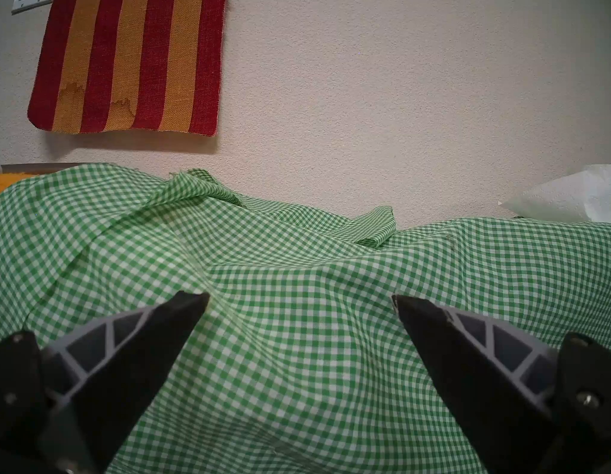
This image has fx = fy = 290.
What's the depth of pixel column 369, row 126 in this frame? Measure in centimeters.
51.0 centimeters
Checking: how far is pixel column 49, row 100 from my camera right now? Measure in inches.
16.1 inches
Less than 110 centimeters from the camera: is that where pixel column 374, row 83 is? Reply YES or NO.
YES
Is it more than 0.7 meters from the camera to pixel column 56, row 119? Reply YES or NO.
NO
